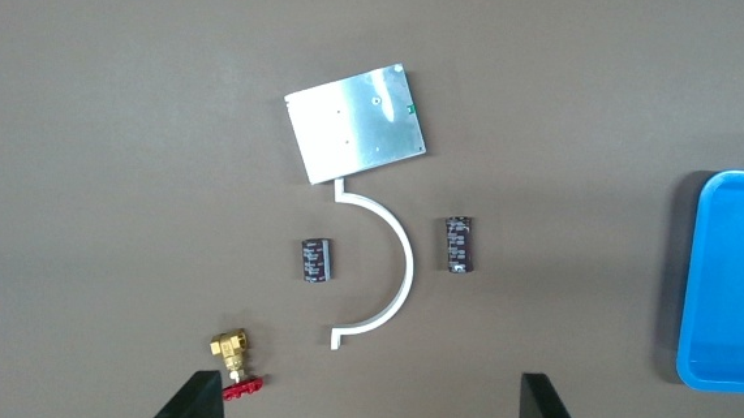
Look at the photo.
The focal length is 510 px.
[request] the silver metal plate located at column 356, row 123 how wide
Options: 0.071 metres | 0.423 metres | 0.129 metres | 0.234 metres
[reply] 0.129 metres
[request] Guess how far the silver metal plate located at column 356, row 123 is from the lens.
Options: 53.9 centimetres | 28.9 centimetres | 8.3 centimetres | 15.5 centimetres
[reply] 53.9 centimetres
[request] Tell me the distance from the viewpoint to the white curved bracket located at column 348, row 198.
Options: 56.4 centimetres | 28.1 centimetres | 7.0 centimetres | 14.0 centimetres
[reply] 56.4 centimetres
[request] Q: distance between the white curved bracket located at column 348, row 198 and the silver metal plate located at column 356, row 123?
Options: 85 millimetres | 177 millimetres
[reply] 85 millimetres
